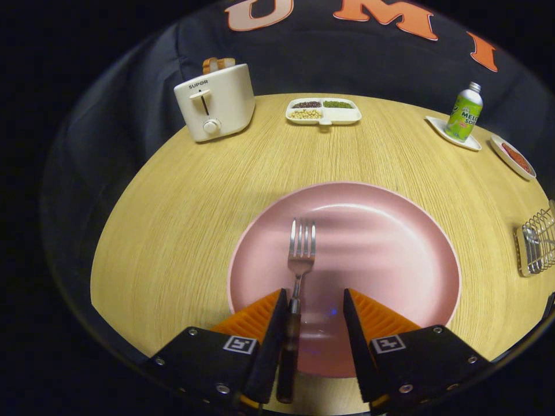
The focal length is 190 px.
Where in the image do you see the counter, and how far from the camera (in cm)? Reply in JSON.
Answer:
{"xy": [173, 202], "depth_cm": 27.1}

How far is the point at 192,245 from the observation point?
215 mm

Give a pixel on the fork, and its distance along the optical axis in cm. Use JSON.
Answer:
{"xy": [300, 254], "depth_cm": 17.4}

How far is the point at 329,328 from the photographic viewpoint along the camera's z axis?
0.128m

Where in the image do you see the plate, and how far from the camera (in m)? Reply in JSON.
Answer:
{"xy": [392, 242], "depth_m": 0.163}

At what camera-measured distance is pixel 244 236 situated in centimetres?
17.3

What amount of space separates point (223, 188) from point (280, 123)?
214 millimetres

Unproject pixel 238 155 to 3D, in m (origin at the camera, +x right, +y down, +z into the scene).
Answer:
(-0.070, -0.103, 0.312)

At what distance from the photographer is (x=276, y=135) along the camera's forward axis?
33.6 cm

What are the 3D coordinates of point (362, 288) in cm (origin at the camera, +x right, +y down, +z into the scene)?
(7.5, 8.4, 14.5)

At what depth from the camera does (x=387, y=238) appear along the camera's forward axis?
16.7 centimetres

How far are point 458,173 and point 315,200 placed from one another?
27.4 centimetres

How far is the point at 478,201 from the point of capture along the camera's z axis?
0.169 meters

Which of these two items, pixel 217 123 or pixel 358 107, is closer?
pixel 217 123

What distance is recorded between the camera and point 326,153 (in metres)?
0.280

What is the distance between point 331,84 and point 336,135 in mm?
421

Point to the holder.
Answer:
(540, 242)

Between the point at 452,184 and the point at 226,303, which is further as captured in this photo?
the point at 452,184

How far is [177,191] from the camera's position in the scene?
28.5 cm

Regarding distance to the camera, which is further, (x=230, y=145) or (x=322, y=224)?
(x=230, y=145)

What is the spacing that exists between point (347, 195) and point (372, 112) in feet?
1.162
